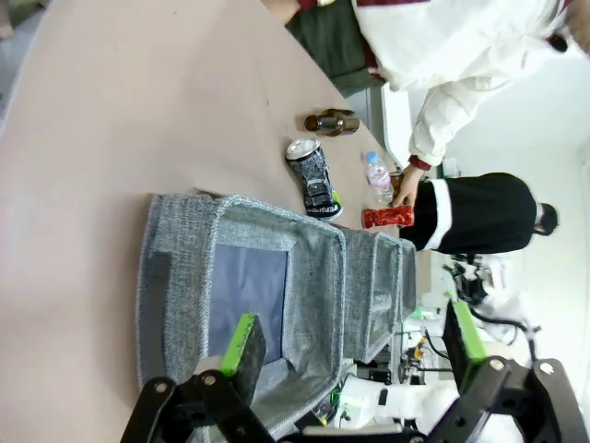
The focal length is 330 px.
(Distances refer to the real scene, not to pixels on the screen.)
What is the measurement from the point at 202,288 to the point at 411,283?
0.957 m

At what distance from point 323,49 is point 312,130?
29.1 cm

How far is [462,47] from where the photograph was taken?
58.5 cm

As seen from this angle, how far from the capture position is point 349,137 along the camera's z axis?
2.482 ft

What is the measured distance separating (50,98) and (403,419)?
114.4 centimetres

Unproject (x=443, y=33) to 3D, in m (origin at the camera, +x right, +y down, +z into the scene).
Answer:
(0.306, -0.397, 0.561)

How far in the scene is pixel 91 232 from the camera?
0.754ft

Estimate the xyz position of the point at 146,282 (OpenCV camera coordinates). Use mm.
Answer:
(-124, 47, 256)

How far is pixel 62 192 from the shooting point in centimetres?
20.7

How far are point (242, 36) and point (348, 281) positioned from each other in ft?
1.305

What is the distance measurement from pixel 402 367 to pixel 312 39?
1.930 m

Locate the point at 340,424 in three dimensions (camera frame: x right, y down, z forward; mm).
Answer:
(143, 623, 923)

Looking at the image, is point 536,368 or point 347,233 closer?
point 536,368

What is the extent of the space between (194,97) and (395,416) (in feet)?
3.288

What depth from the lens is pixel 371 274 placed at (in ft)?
1.664

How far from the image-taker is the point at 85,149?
224 millimetres

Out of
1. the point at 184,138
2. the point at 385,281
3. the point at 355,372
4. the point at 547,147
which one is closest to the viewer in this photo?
the point at 184,138

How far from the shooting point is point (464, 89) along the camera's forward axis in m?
0.710

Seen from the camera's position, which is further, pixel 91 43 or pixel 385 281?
pixel 385 281

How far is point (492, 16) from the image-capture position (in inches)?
19.59

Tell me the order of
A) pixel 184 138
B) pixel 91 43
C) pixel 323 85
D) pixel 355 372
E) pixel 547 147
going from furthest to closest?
pixel 547 147, pixel 355 372, pixel 323 85, pixel 184 138, pixel 91 43

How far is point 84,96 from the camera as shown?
0.218 meters
